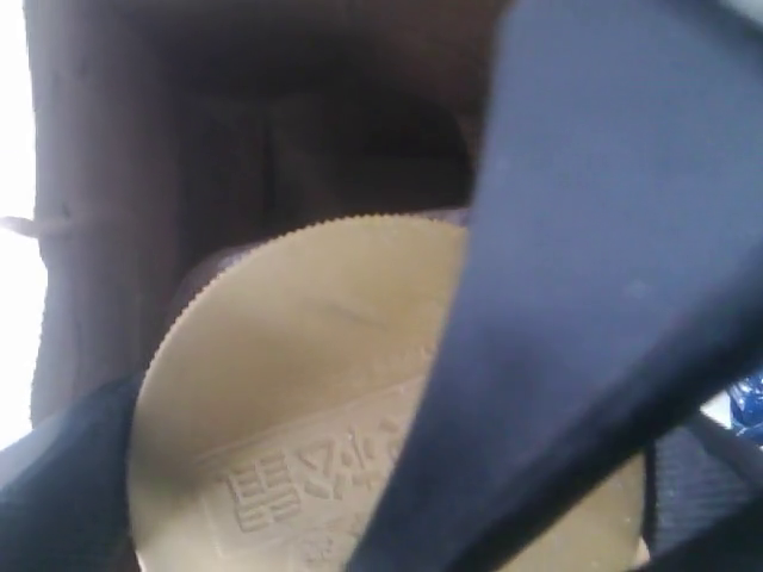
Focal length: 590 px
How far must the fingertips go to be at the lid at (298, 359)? 0.033 meters.
